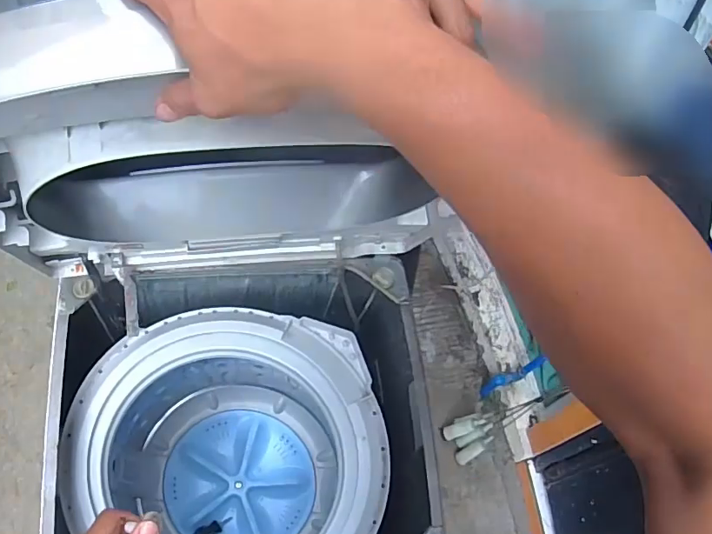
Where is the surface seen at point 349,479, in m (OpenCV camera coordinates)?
(0.000, 0.288, 0.704)

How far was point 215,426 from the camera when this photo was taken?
1144 millimetres

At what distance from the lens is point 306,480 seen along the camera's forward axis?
108.2cm

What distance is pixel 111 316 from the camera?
0.79m

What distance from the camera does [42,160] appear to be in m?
0.35

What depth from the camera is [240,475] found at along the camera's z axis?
107.3 centimetres

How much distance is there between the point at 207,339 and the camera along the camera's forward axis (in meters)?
0.78

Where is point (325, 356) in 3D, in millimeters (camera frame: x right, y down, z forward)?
(-43, 129, 776)

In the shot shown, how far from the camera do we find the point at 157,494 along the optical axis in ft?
3.28

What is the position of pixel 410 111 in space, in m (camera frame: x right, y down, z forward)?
(0.023, -0.058, 0.197)

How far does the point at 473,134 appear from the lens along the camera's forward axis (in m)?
0.20

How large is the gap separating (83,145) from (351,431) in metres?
0.54

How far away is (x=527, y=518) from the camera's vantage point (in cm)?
141.6
